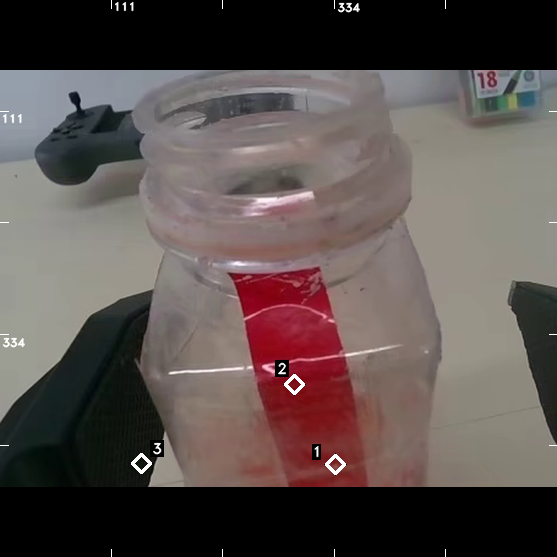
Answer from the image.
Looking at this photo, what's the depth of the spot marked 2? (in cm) Around 6.8 centimetres.
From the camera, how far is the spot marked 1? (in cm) Close to 7.9 centimetres.
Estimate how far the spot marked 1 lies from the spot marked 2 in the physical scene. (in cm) 2.0 centimetres or so.
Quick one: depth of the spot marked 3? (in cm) I'd say 7.6 centimetres.
